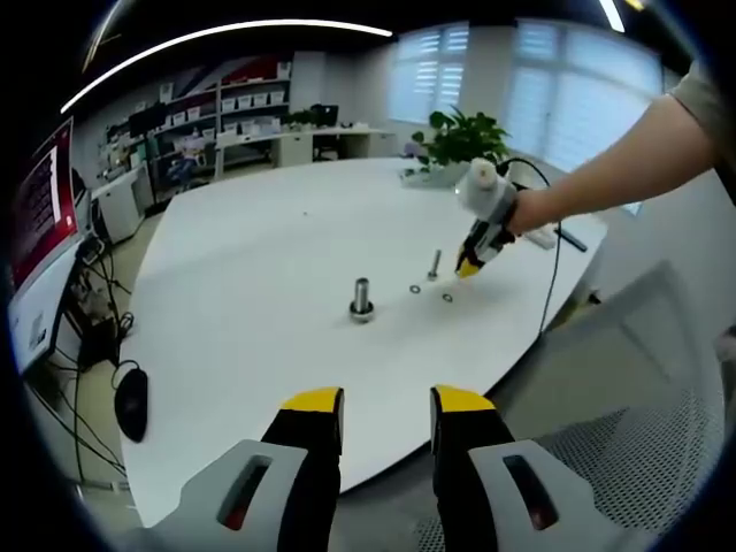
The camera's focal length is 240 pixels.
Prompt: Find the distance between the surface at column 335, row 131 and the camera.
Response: 2773 mm

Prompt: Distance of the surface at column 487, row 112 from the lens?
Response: 2150 mm

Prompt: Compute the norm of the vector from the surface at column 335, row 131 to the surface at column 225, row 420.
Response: 3382 mm

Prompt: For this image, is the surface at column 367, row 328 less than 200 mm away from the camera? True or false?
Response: false

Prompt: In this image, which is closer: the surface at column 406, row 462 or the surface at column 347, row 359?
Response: the surface at column 406, row 462

